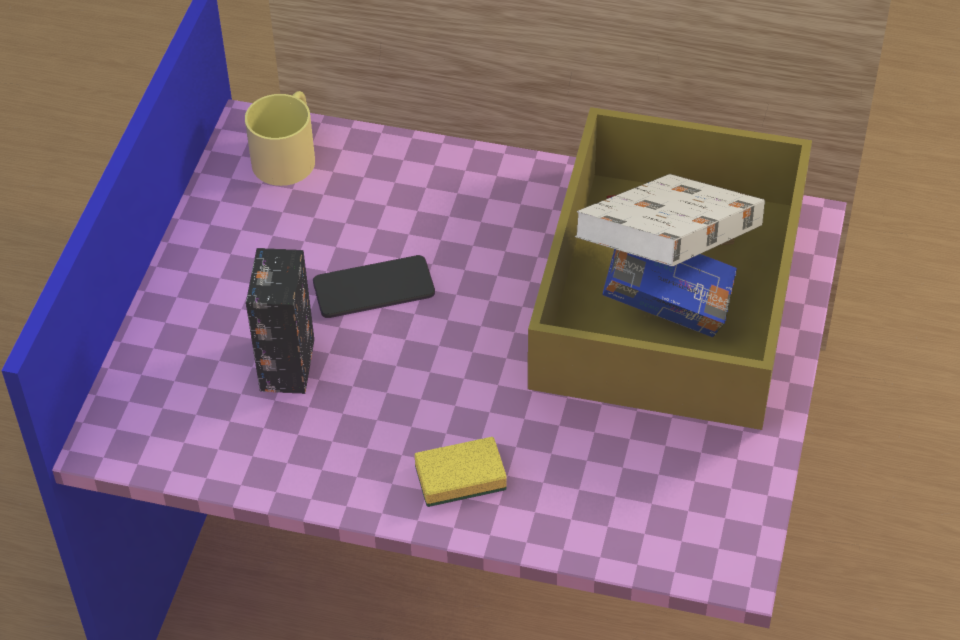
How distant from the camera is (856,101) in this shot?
292.0 cm

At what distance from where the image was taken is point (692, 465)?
2455 millimetres

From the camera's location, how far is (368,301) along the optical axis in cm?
262.4

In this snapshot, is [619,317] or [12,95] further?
[12,95]

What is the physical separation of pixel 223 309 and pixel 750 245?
711 mm

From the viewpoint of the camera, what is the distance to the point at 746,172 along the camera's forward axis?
8.867 feet

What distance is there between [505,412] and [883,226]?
1.26 metres

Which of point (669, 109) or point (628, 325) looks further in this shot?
point (669, 109)

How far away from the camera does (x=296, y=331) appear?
244.0cm

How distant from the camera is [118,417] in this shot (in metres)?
2.52

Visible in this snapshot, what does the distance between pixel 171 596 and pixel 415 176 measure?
77.9 centimetres

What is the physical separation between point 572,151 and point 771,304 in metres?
0.63

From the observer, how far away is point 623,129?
8.840 feet

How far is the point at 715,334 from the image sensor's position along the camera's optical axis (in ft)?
8.35

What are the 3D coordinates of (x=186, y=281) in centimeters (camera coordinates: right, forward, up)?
(-39.2, 266.2, 5.1)

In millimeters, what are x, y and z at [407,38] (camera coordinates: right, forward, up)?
(-111, 3047, 431)

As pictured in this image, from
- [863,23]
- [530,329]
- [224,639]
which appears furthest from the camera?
[224,639]

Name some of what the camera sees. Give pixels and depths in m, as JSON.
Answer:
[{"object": "book", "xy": [670, 219], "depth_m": 2.471}, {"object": "mug", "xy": [280, 138], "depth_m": 2.705}]
